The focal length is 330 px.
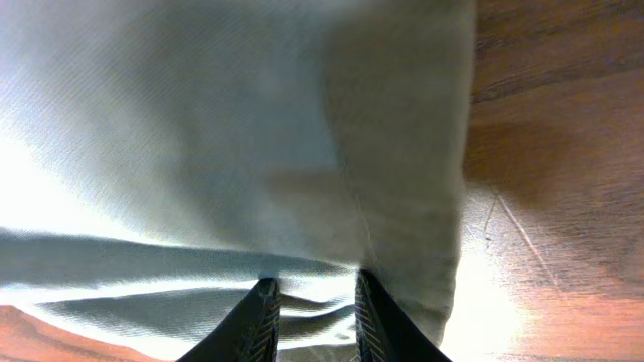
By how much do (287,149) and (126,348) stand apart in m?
0.136

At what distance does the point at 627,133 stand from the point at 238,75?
0.081 metres

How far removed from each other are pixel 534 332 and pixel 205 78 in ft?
0.363

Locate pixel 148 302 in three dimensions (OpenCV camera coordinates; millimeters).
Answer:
(-66, 48, 126)

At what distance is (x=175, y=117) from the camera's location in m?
0.082

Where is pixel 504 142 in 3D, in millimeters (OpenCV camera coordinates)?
(40, -8, 70)

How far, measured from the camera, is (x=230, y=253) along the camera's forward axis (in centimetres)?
10.2

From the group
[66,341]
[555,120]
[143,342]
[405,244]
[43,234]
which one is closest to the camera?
[555,120]

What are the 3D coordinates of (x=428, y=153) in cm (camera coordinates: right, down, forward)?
(2.5, -0.6, 7.5)

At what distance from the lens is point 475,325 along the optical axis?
0.311 feet

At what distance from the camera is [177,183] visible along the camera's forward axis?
9.2cm

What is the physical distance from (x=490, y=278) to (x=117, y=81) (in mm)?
108

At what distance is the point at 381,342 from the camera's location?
0.064 m

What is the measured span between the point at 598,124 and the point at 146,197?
113mm

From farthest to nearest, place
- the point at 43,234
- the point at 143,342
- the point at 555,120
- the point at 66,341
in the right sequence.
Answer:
the point at 66,341 > the point at 143,342 > the point at 43,234 > the point at 555,120

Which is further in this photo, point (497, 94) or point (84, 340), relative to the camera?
point (84, 340)

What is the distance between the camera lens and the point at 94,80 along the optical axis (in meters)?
0.081

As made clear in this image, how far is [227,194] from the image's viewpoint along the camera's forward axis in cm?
9.1

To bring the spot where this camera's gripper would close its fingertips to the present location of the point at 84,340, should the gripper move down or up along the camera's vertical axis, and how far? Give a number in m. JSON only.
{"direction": "down", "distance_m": 0.042}

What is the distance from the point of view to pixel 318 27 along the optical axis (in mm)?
66

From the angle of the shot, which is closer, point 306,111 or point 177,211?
point 306,111

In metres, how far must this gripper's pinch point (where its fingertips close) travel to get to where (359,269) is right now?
0.015

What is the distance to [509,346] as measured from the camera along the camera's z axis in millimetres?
96

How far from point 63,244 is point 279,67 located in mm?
108

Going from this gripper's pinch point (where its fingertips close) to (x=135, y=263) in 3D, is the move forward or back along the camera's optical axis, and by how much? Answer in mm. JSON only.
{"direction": "forward", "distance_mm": 19}

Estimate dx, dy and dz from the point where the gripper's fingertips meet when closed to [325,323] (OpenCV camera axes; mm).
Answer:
(2, 14, 16)
